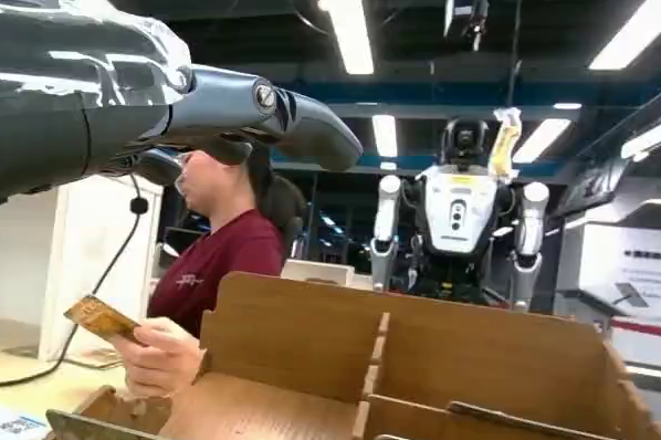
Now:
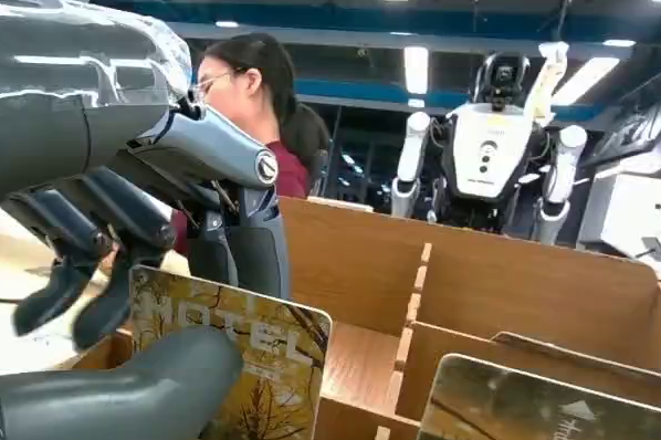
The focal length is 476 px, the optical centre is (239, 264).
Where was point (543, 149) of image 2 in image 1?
[510, 205]
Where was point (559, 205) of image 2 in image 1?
[531, 257]
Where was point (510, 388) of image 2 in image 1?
out of view
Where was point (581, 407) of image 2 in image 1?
out of view
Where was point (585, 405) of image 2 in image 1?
out of view
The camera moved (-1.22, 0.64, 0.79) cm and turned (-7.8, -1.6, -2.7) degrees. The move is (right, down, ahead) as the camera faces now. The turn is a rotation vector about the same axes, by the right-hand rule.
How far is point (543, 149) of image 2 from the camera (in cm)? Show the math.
Same point in image 1: (510, 205)
Lens distortion: small
Corrected for the turn = (510, 205) rotated by (7.8, 1.6, 2.7) degrees = (539, 150)
Parallax in x = 539 − 543 = -4 px, too small to triangulate
Estimated depth ≈ 183.0 cm
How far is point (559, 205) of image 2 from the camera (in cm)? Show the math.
Same point in image 1: (531, 257)
Lens distortion: small
Corrected for the turn = (531, 257) rotated by (7.8, 1.6, 2.7) degrees = (554, 206)
Parallax in x = 554 − 559 = -5 px, too small to triangulate
Estimated depth ≈ 177.6 cm
